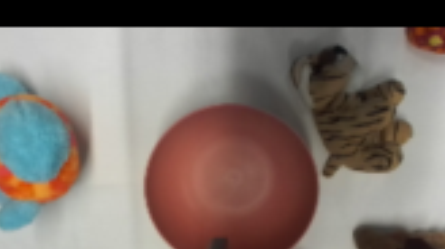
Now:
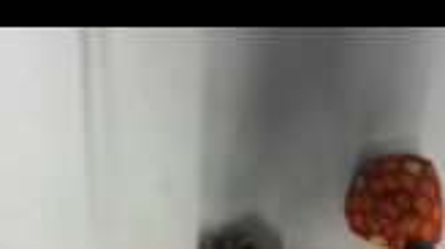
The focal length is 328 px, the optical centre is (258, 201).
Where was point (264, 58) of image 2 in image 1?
out of view
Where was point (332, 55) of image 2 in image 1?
out of view
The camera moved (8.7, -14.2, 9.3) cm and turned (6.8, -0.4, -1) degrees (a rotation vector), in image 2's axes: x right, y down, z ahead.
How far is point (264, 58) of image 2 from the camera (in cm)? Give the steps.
Match in image 1: out of view, so can't triangulate
Depth ≈ 24.1 cm
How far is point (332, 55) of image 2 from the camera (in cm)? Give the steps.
Match in image 1: out of view, so can't triangulate
Depth ≈ 24.0 cm
